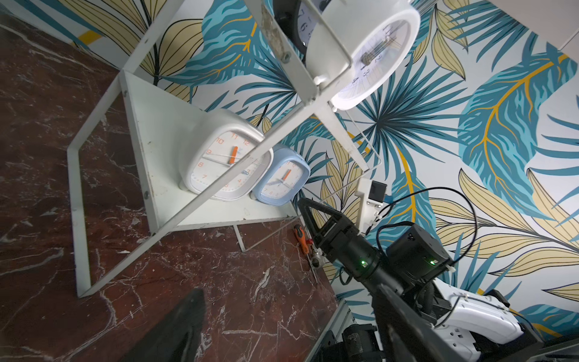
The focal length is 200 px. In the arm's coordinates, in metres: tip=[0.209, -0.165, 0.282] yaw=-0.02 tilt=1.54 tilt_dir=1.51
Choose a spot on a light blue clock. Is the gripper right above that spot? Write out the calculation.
Light blue clock: pixel (286, 176)
Going straight down, the gripper lands: below the picture
Gap right in the picture ≈ 0.053 m
Gap up in the picture ≈ 0.237 m
Picture right, in the arm's axes = (cos(yaw), sin(yaw)) = (cos(-0.02), sin(-0.02)) = (1.000, -0.020)
Picture up, in the arm's axes = (-sin(yaw), cos(yaw)) = (0.020, 1.000)
Move = gap right × picture right + gap up × picture up = 0.053 × (1.000, -0.020) + 0.237 × (0.020, 1.000) = (0.058, 0.236) m
New position = tip + move = (0.209, -0.165) + (0.058, 0.236) = (0.267, 0.071) m
Length of the move = √(0.058² + 0.236²) = 0.243 m
Lined up (within 0.02 m)? 0.243 ≥ 0.02, so no
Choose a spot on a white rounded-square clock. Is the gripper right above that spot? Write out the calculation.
White rounded-square clock: pixel (224, 136)
Going straight down, the gripper lands: below the picture
Gap right in the picture ≈ -0.060 m
Gap up in the picture ≈ 0.144 m
Picture right, in the arm's axes = (cos(yaw), sin(yaw)) = (cos(-0.02), sin(-0.02)) = (1.000, -0.020)
Picture up, in the arm's axes = (-sin(yaw), cos(yaw)) = (0.020, 1.000)
Move = gap right × picture right + gap up × picture up = -0.060 × (1.000, -0.020) + 0.144 × (0.020, 1.000) = (-0.057, 0.145) m
New position = tip + move = (0.209, -0.165) + (-0.057, 0.145) = (0.152, -0.020) m
Length of the move = √((-0.057)² + 0.145²) = 0.156 m
Lined up (within 0.02 m)? 0.156 ≥ 0.02, so no
